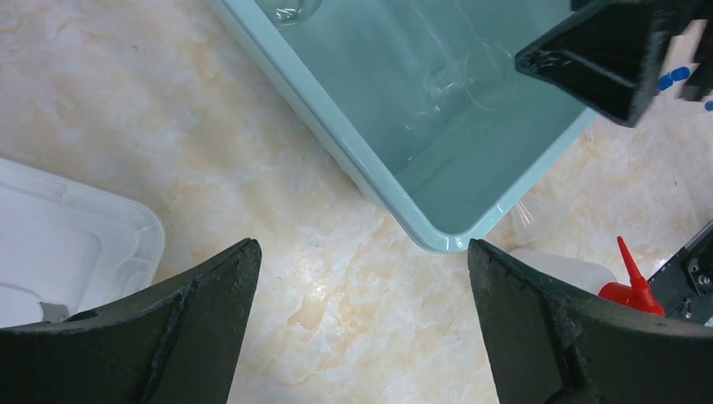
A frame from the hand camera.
### To reach the pale teal plastic bin @ [444, 157], which way would the white tray @ [82, 237] need to slide across the image, right or left?
Right

### Is 9 cm of forward travel enough to carry the fingertips beyond the point where they line up with the pale teal plastic bin @ [444, 157]?
No

### The pale teal plastic bin @ [444, 157] doesn't move. Which direction in the frame, up or down, does the white tray @ [82, 237] have to travel to reach it?
Up

### Picture the gripper moving 5 cm forward the way it points: would its fingertips end up past the white tray @ [82, 237]?
No

